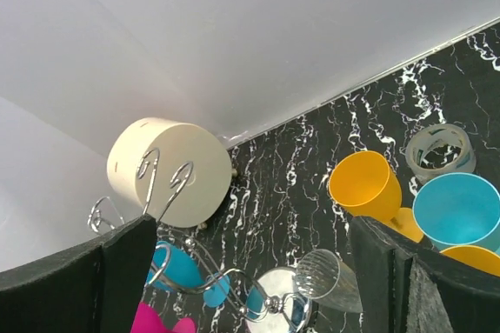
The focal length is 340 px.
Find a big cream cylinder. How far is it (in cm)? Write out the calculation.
Location: (182, 142)
Opposite edges: (151, 197), (198, 127)
Span in the image = √((198 - 151)² + (197 - 127)²) = 84 px
Physical span ≈ 18.1 cm
Depth = focal length × physical span / span in the image = 340 × 18.1 / 84 = 73.3 cm
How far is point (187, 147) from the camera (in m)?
0.744
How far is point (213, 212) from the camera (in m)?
0.828
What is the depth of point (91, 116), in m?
0.928
